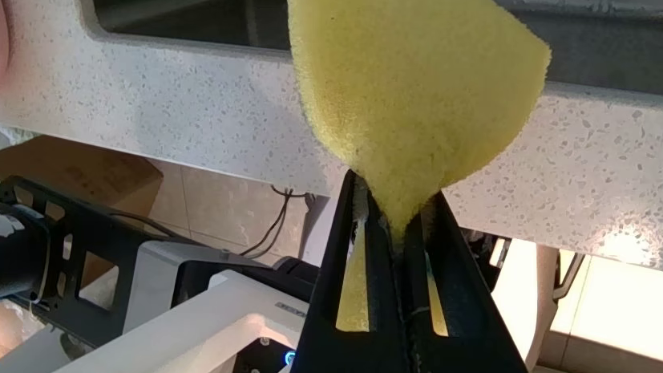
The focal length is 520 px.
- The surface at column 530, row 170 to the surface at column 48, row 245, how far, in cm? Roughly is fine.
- about 50 centimeters
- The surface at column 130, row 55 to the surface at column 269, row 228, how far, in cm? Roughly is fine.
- about 117 centimeters
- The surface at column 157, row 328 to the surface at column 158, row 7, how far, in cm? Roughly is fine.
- about 30 centimeters
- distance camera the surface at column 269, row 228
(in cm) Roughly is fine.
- about 157 centimeters
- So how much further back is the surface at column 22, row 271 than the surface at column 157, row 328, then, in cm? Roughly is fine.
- about 17 centimeters
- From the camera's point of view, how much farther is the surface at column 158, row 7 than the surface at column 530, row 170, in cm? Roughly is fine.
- about 18 centimeters
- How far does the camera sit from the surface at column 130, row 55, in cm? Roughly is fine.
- about 42 centimeters
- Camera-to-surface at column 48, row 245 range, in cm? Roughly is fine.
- about 56 centimeters
